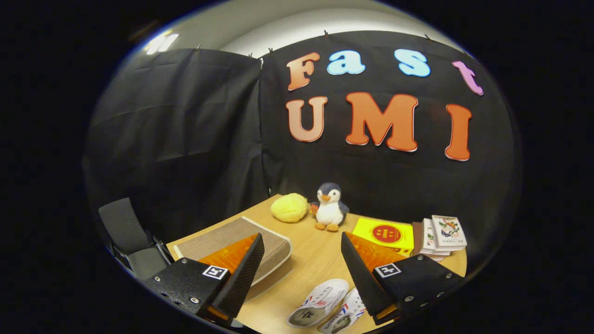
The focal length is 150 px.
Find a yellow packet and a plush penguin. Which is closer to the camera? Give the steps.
Yellow packet: at (384, 234), depth: about 47.3 cm
Plush penguin: at (329, 206), depth: about 61.6 cm
Comparison: 47.3 < 61.6
Closer to the camera: yellow packet
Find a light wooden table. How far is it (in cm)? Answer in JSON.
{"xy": [315, 265], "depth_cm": 40.1}
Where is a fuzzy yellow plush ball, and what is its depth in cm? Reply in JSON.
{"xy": [290, 207], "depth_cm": 64.1}
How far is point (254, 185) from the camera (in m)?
1.132
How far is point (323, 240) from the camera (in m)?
0.529
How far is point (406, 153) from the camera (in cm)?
62.0
